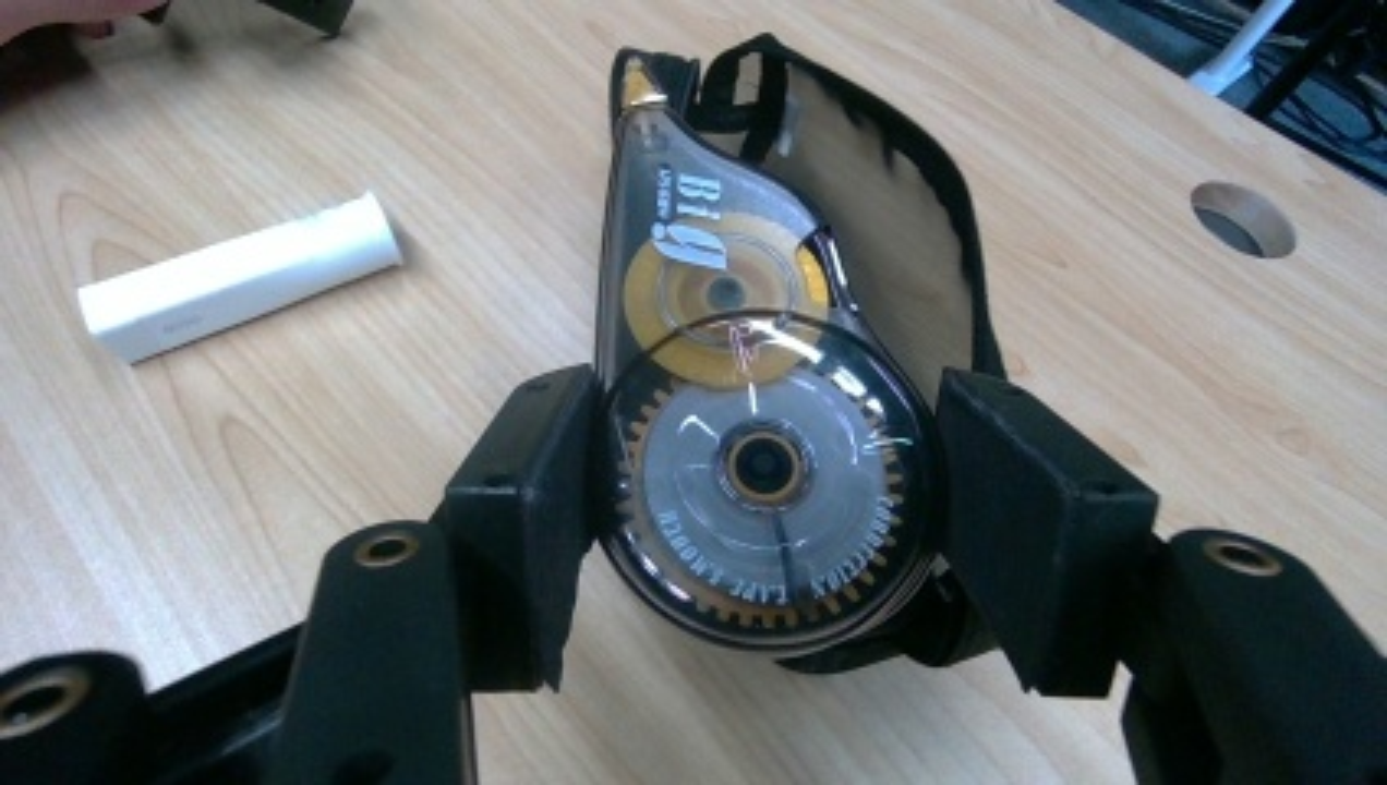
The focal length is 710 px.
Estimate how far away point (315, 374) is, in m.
0.227
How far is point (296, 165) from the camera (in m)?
0.271
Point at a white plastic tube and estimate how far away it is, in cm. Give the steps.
Location: (161, 305)
Edge pixels: (228, 243), (251, 315)
Size in the image = sqrt((251 - 228)^2 + (315 - 243)^2) = 76 px
True size: about 2.3 cm
Depth = focal length * true size / size in the image = 710 * 2.3 / 76 = 21.5 cm
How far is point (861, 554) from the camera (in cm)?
8.7
